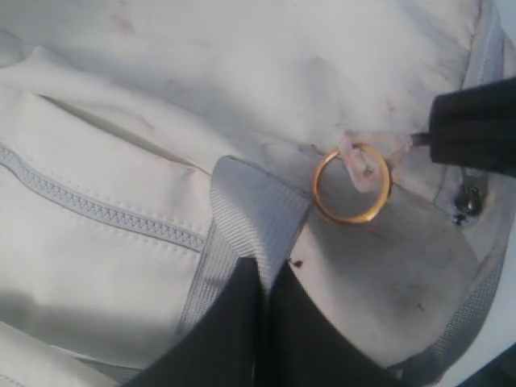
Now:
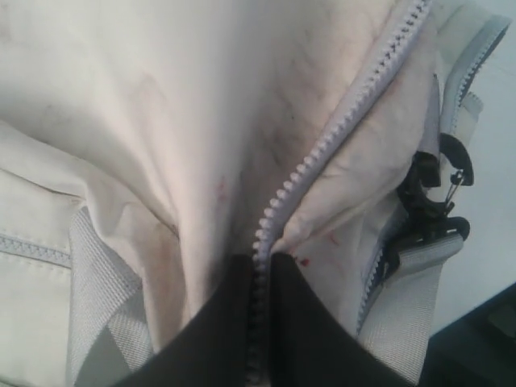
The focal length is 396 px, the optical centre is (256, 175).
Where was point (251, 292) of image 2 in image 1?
on the gripper
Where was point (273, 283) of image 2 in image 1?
on the gripper
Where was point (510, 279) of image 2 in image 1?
out of view
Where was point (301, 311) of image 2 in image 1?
on the gripper
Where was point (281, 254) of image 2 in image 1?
moved
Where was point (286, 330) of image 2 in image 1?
on the gripper
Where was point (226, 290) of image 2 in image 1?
on the gripper
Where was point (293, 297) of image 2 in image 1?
on the gripper
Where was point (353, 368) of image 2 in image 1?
on the gripper
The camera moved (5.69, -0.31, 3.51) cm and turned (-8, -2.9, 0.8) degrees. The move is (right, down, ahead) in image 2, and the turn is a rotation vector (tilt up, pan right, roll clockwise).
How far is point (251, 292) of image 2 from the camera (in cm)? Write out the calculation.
Same point in image 1: it moves with the camera, so can't triangulate
Estimated depth ≈ 9.6 cm
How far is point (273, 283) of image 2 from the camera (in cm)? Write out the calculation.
Same point in image 1: it moves with the camera, so can't triangulate
Estimated depth ≈ 10.0 cm
